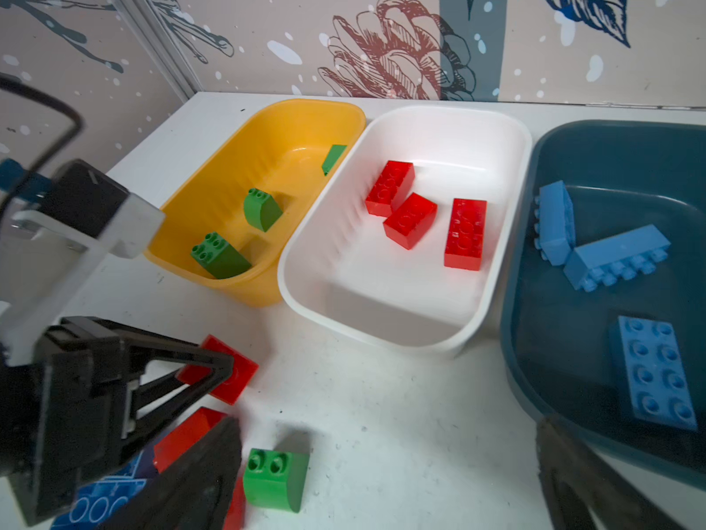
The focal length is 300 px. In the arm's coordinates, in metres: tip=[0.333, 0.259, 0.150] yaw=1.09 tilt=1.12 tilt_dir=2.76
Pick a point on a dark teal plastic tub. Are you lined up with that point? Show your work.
Dark teal plastic tub: pixel (703, 183)
Where the gripper would land, going straight down: (425, 465)
Offset right in the picture ≈ 0.250 m
Offset up in the picture ≈ 0.178 m
Picture right, in the arm's axes = (cos(yaw), sin(yaw)) = (cos(1.09), sin(1.09)) = (0.462, 0.887)
Picture up, in the arm's axes = (-sin(yaw), cos(yaw)) = (-0.887, 0.462)
Move = offset right × picture right + offset up × picture up = 0.250 × (0.462, 0.887) + 0.178 × (-0.887, 0.462) = (-0.042, 0.304) m
Target = tip + move = (0.333, 0.259) + (-0.042, 0.304) = (0.291, 0.563) m
Length of the move = √((-0.042)² + 0.304²) = 0.307 m
Lined up (within 0.02 m)? 0.307 ≥ 0.02, so no
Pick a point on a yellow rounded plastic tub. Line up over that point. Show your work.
Yellow rounded plastic tub: pixel (273, 153)
Where the gripper would land, going straight down: (425, 465)
Offset right in the picture ≈ -0.177 m
Offset up in the picture ≈ 0.340 m
Picture right, in the arm's axes = (cos(yaw), sin(yaw)) = (cos(1.09), sin(1.09)) = (0.462, 0.887)
Picture up, in the arm's axes = (-sin(yaw), cos(yaw)) = (-0.887, 0.462)
Move = offset right × picture right + offset up × picture up = -0.177 × (0.462, 0.887) + 0.340 × (-0.887, 0.462) = (-0.383, 0.000) m
Target = tip + move = (0.333, 0.259) + (-0.383, 0.000) = (-0.050, 0.259) m
Length of the move = √((-0.383)² + 0.000²) = 0.383 m
Lined up before moving (within 0.02 m)? 0.383 ≥ 0.02, so no
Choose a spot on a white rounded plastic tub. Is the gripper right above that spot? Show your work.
White rounded plastic tub: pixel (382, 293)
Where the gripper would land, going straight down: (425, 465)
Offset right in the picture ≈ -0.029 m
Offset up in the picture ≈ 0.127 m
Picture right, in the arm's axes = (cos(yaw), sin(yaw)) = (cos(1.09), sin(1.09)) = (0.462, 0.887)
Picture up, in the arm's axes = (-sin(yaw), cos(yaw)) = (-0.887, 0.462)
Move = offset right × picture right + offset up × picture up = -0.029 × (0.462, 0.887) + 0.127 × (-0.887, 0.462) = (-0.126, 0.033) m
Target = tip + move = (0.333, 0.259) + (-0.126, 0.033) = (0.207, 0.292) m
Length of the move = √((-0.126)² + 0.033²) = 0.130 m
Lined up (within 0.02 m)? 0.130 ≥ 0.02, so no
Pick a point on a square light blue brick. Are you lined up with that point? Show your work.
Square light blue brick: pixel (644, 345)
Where the gripper would land, going straight down: (425, 465)
Offset right in the picture ≈ 0.152 m
Offset up in the picture ≈ 0.058 m
Picture right, in the arm's axes = (cos(yaw), sin(yaw)) = (cos(1.09), sin(1.09)) = (0.462, 0.887)
Picture up, in the arm's axes = (-sin(yaw), cos(yaw)) = (-0.887, 0.462)
Move = offset right × picture right + offset up × picture up = 0.152 × (0.462, 0.887) + 0.058 × (-0.887, 0.462) = (0.019, 0.162) m
Target = tip + move = (0.333, 0.259) + (0.019, 0.162) = (0.352, 0.421) m
Length of the move = √(0.019² + 0.162²) = 0.163 m
Lined up (within 0.02 m)? 0.163 ≥ 0.02, so no
